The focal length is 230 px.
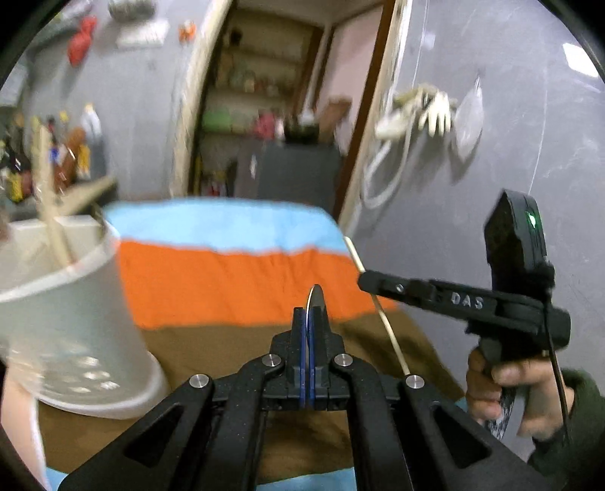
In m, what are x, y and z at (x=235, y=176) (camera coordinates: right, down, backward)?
(-0.495, -0.563, -1.557)

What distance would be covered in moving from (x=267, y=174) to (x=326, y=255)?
2.851 ft

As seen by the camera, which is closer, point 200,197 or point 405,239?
point 405,239

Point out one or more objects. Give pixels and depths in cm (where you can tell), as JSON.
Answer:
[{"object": "striped cloth", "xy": [235, 279], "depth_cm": 28.4}, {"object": "thin metal spoon", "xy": [314, 298], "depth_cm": 13.0}, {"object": "white perforated holder", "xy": [72, 321]}]

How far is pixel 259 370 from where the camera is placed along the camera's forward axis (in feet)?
0.235

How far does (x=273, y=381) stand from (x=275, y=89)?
7.220 feet

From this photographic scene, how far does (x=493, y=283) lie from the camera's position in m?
0.163

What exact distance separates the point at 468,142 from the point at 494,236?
0.577 meters

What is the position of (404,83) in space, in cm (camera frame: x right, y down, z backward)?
(42.9, -73.4, -72.3)

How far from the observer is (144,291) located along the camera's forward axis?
0.215 m

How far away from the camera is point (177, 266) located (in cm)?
26.8

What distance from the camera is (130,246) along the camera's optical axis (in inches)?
10.27

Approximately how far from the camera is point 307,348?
0.092m

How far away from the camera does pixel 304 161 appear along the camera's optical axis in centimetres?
117.2

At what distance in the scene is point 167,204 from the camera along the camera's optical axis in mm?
380

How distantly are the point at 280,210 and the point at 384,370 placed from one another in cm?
36.7

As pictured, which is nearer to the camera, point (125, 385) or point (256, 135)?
point (125, 385)
